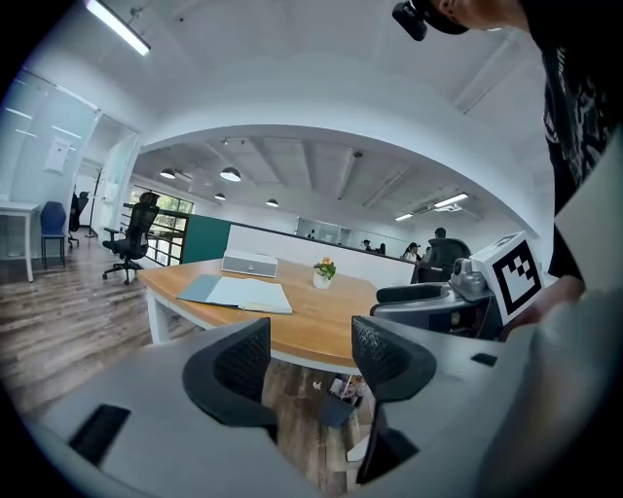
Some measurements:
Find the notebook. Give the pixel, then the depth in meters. (238, 291), 0.417m
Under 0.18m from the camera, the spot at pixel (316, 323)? no
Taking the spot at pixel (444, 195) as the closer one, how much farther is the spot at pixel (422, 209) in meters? 0.980m
